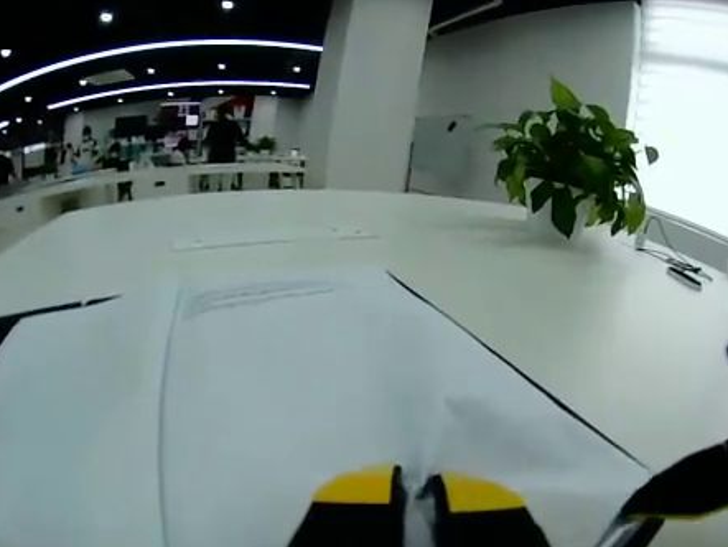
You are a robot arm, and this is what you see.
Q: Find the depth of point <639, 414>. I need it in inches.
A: 5.9 inches
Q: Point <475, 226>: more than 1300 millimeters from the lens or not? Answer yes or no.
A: No
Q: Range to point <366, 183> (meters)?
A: 2.900 meters
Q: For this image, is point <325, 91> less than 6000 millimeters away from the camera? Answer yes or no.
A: Yes
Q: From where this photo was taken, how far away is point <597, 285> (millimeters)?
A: 396 millimeters
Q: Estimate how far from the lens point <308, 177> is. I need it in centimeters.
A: 305.0 centimeters
